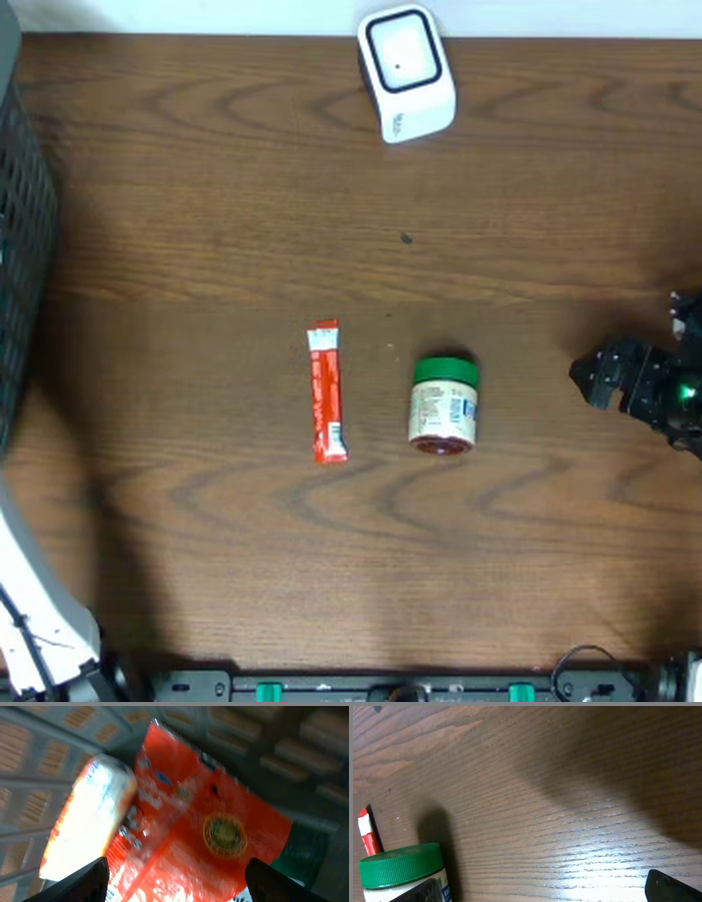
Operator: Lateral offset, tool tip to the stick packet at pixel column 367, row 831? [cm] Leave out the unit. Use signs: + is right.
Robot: -23.2
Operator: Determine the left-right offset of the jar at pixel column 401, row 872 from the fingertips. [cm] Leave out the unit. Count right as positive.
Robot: -11.4
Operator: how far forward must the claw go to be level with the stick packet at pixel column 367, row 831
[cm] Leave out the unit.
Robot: 16.8
